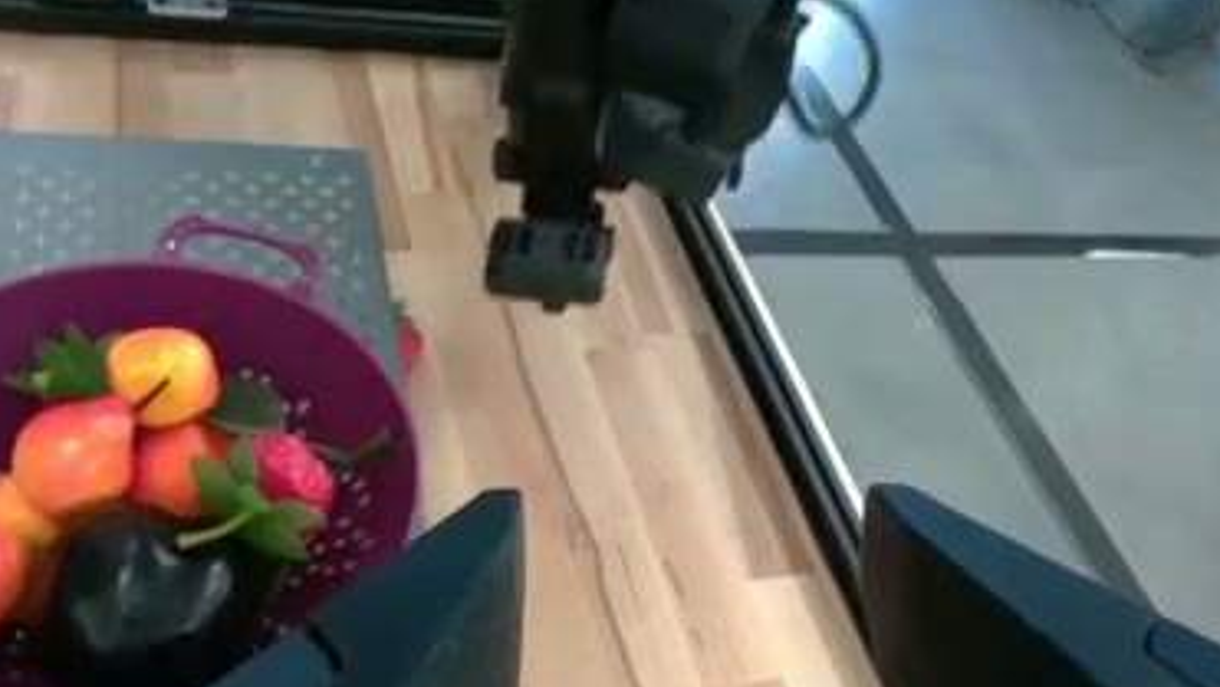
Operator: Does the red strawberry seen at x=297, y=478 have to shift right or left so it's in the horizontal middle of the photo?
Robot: Right
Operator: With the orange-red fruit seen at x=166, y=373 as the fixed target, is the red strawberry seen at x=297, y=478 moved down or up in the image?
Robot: Up
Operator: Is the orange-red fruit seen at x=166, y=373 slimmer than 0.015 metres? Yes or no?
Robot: No
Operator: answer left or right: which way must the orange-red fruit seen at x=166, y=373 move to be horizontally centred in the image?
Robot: Right
